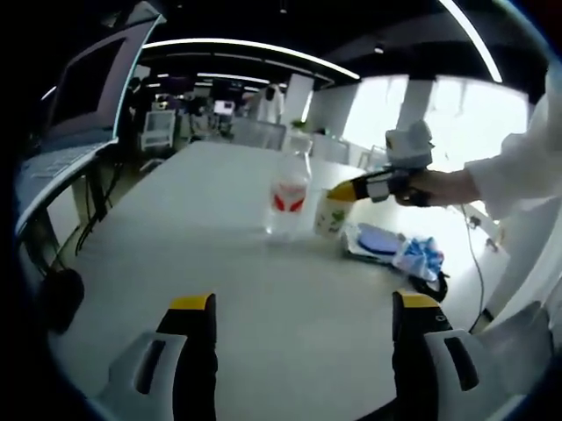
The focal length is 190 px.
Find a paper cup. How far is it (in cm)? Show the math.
Position in the image: (332, 212)
Endpoints: (317, 209), (345, 222)
Apparent size = sqrt((345 - 317)^2 + (222 - 209)^2) = 31 px
Real size: about 5.2 cm
Distance = focal length * real size / apparent size = 190 * 5.2 / 31 = 31.9 cm
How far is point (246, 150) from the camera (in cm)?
92.3
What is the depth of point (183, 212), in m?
0.316
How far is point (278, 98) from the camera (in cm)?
227.3
